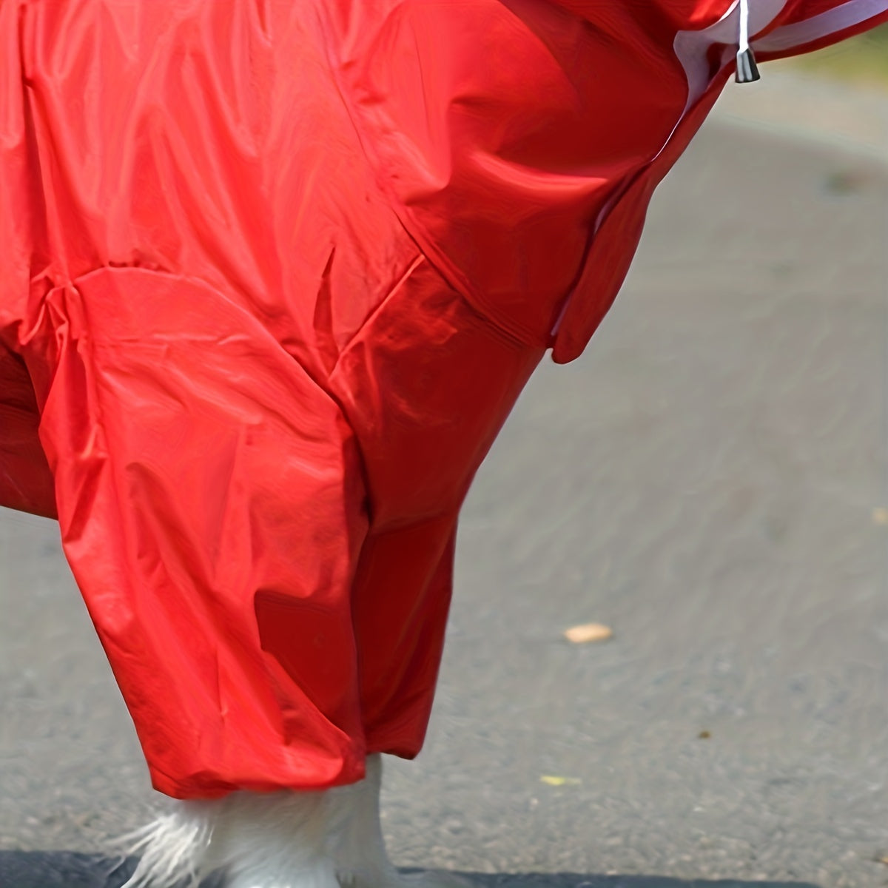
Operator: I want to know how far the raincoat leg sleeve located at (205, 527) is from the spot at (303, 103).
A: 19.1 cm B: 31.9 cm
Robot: A
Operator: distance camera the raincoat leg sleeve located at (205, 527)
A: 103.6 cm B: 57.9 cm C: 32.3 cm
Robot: A
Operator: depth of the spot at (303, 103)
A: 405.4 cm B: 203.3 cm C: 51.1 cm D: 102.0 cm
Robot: D
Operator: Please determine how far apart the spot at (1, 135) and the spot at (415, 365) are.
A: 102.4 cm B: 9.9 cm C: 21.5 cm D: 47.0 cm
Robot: C
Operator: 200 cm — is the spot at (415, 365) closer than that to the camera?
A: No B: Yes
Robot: B
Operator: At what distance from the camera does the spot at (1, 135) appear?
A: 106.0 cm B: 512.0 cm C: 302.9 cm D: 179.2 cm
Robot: A
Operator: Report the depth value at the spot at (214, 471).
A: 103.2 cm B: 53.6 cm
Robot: A
